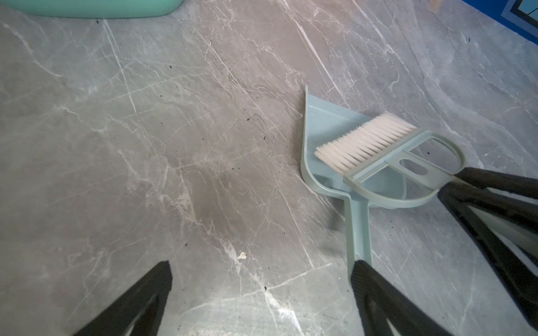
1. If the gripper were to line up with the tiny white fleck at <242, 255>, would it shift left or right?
Left for the tiny white fleck at <242, 255>.
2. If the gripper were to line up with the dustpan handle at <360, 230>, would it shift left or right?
Right for the dustpan handle at <360, 230>.
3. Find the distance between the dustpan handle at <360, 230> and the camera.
About 176 mm from the camera.
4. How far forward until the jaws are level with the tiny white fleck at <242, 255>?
I'd say 56 mm.
